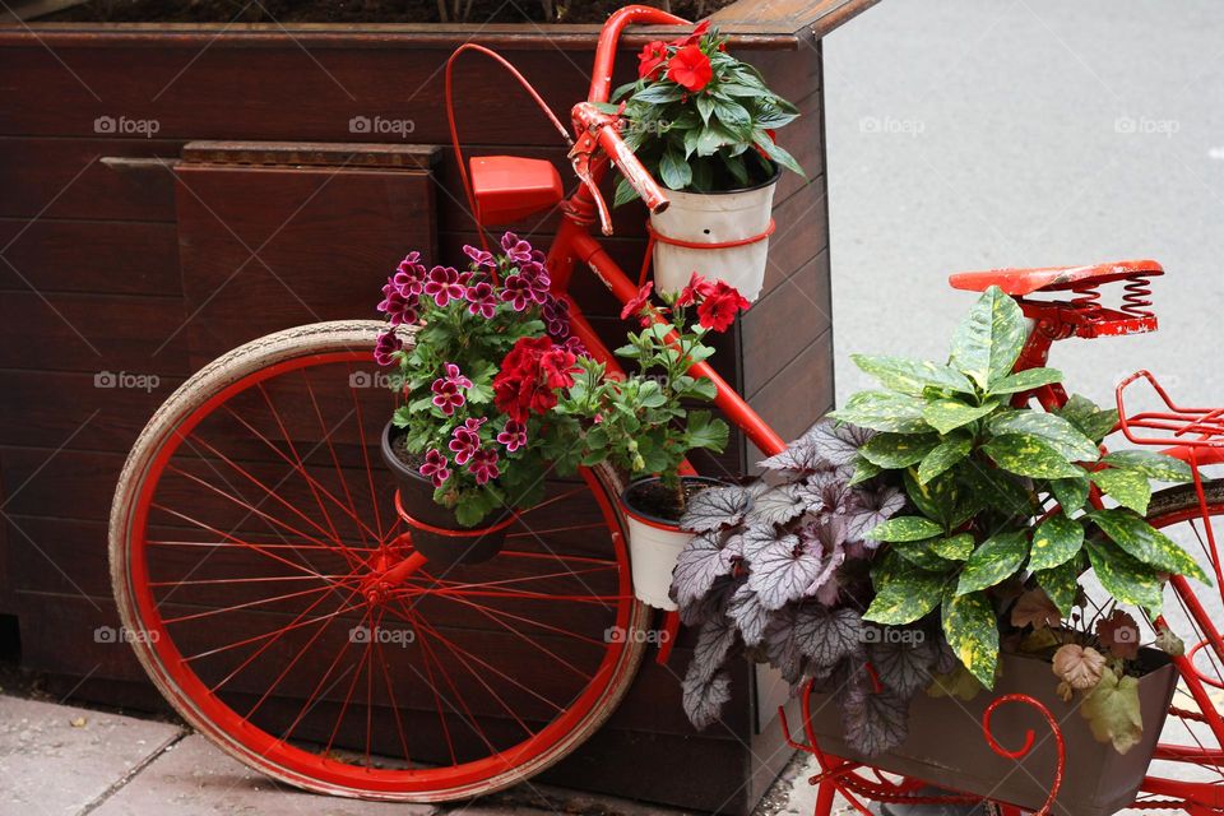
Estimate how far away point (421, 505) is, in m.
2.55
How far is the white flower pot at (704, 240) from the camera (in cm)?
234.8
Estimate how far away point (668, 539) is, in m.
2.43
